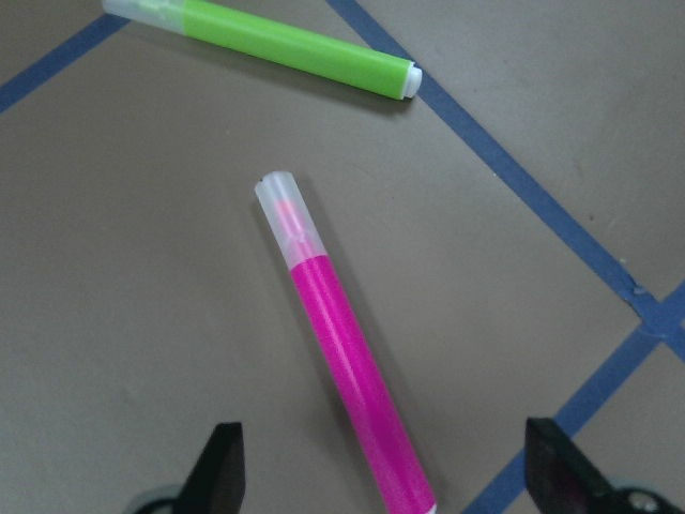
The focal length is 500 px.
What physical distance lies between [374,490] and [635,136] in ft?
0.573

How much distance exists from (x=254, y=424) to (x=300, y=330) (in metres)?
0.036

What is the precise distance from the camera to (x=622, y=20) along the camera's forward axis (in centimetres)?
21.9

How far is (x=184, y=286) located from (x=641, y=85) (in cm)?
20.6

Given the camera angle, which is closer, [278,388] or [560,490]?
[560,490]

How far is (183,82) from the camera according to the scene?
20.3 cm

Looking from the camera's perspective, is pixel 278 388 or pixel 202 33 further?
pixel 202 33

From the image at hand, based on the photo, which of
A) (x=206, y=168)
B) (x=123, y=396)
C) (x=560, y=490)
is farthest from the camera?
(x=206, y=168)

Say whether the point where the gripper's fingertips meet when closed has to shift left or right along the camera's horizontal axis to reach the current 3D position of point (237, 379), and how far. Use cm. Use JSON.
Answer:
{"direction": "left", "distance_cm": 5.0}

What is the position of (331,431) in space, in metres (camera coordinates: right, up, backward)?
(-0.005, -0.061, -0.176)

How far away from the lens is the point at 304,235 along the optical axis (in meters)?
0.181

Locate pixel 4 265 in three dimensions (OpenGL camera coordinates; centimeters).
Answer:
(-12.6, -0.3, -18.4)

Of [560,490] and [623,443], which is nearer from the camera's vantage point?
[560,490]

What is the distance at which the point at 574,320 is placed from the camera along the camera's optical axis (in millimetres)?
188

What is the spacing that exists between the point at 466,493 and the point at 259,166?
142 millimetres

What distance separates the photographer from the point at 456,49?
0.696 ft

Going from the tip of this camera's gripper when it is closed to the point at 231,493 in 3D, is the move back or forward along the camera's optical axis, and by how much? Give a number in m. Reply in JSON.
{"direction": "back", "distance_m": 0.026}

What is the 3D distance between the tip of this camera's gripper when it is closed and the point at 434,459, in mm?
28

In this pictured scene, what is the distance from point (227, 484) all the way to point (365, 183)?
4.64 inches

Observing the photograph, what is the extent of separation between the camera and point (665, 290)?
192 mm

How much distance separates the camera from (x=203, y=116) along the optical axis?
201 millimetres

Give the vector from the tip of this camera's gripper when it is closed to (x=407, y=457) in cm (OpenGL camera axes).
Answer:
(0.9, -1.0, -0.7)

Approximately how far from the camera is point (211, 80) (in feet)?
0.669

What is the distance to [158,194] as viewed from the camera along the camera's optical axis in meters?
0.193

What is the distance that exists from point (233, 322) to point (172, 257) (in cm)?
3.4

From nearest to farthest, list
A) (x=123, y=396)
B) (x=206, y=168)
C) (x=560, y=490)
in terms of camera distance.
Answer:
(x=560, y=490), (x=123, y=396), (x=206, y=168)

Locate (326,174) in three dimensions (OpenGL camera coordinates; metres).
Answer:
(-0.007, 0.033, -0.197)
